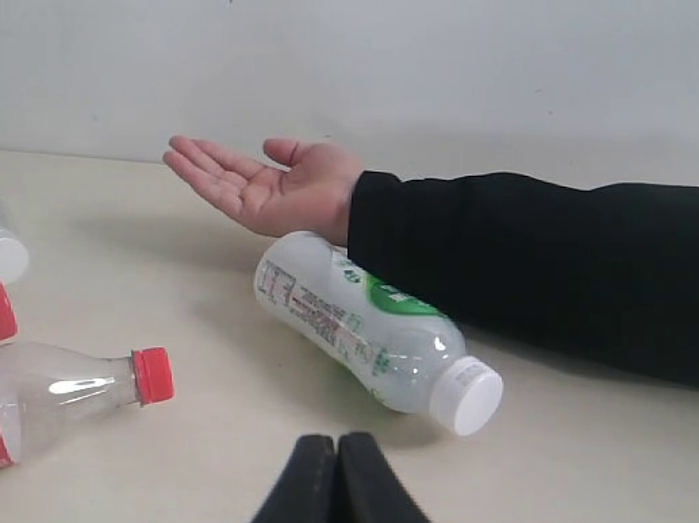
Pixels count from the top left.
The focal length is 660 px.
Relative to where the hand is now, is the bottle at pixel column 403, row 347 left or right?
Right
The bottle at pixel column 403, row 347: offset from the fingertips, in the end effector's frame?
4.2 cm right; 7.4 cm down; 22.3 cm forward
